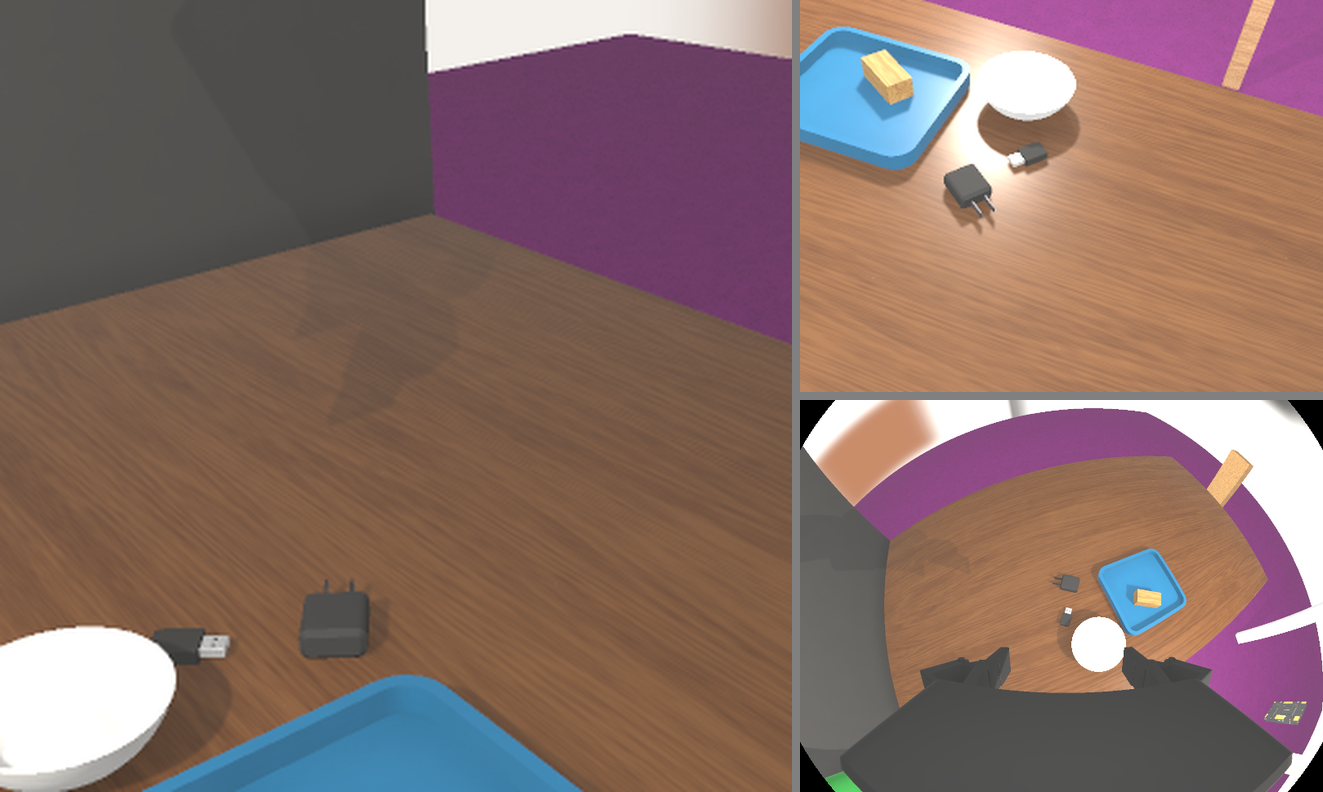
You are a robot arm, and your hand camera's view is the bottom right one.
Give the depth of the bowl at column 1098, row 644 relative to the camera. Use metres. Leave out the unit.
0.347
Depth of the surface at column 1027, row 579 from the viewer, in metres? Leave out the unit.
0.398
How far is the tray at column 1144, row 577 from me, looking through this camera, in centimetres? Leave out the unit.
39.3
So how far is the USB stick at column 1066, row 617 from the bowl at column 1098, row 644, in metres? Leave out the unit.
0.081
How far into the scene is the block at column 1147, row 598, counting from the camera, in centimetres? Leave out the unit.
35.2
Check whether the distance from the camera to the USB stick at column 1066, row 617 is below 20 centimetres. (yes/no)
no
